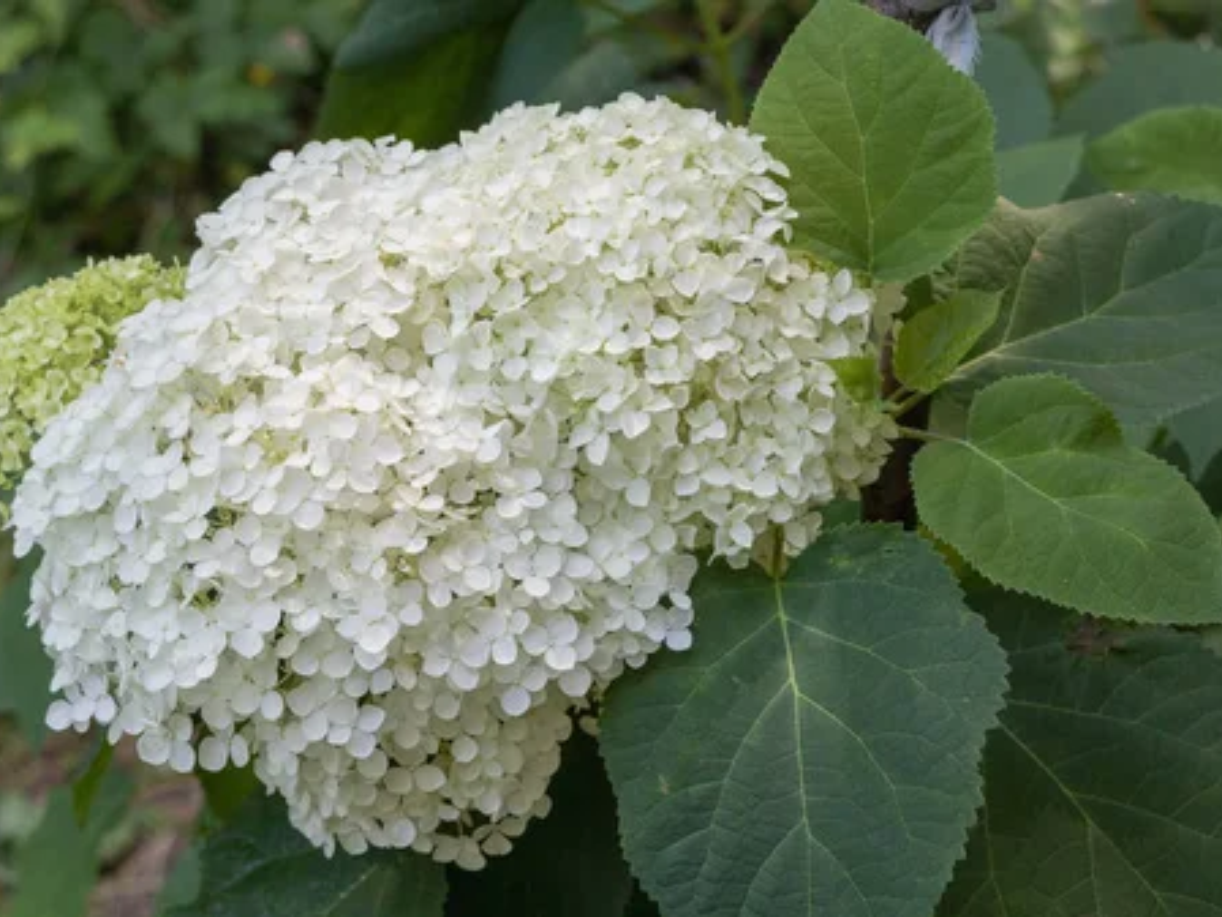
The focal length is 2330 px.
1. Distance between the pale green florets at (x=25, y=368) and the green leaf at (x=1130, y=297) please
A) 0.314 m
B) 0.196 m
A) 0.314 m
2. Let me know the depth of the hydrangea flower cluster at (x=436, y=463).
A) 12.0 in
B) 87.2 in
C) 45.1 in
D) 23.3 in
D) 23.3 in
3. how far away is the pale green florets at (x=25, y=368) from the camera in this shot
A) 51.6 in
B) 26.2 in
B) 26.2 in
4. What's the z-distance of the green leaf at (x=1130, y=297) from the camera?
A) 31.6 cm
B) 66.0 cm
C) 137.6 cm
B) 66.0 cm
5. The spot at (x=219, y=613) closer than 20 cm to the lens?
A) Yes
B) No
B) No
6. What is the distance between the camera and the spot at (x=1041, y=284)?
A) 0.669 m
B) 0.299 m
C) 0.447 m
A) 0.669 m
